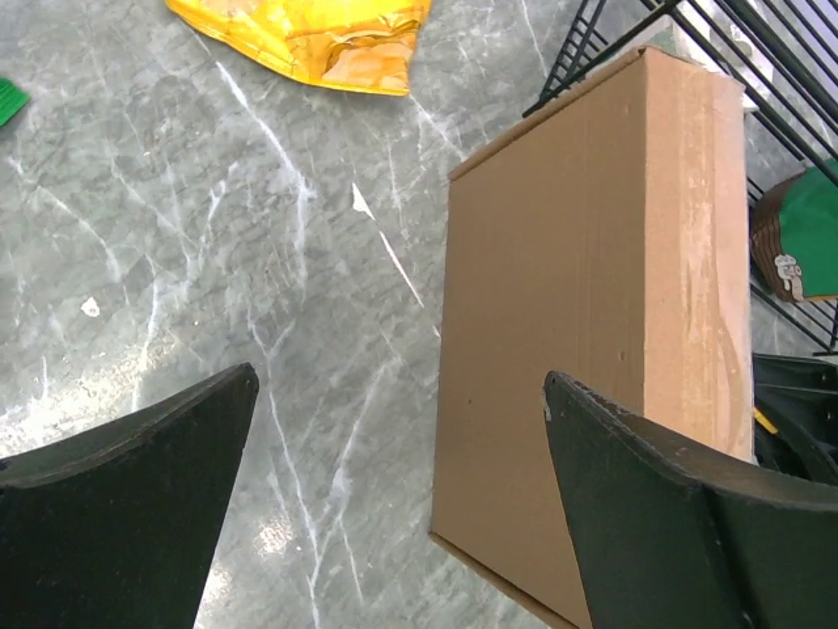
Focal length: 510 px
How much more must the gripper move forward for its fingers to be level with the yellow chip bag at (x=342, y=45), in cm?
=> Around 27.3 centimetres to go.
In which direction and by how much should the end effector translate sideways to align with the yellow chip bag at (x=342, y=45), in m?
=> Roughly 0.047 metres to the left for the yellow chip bag at (x=342, y=45).
